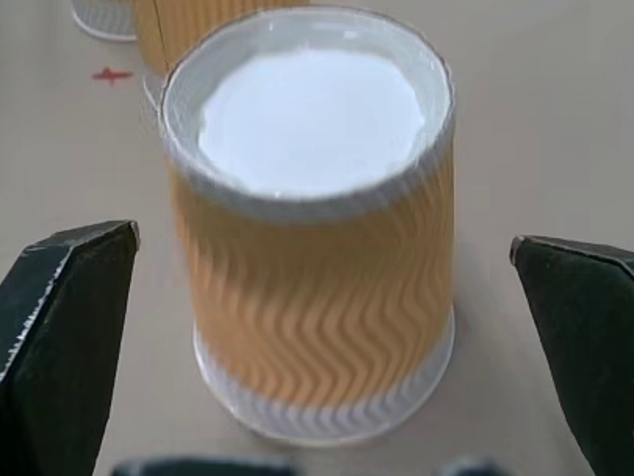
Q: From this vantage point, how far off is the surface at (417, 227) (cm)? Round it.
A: It's about 13 cm away.
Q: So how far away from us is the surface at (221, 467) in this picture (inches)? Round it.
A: The surface at (221, 467) sits about 2 in away.
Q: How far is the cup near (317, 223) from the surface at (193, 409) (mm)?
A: Somewhere around 89 mm.
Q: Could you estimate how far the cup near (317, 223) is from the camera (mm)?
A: Roughly 113 mm.
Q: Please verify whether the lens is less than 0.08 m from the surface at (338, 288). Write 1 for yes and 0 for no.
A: 0
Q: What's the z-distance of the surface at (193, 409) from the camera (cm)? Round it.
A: Maybe 18 cm.
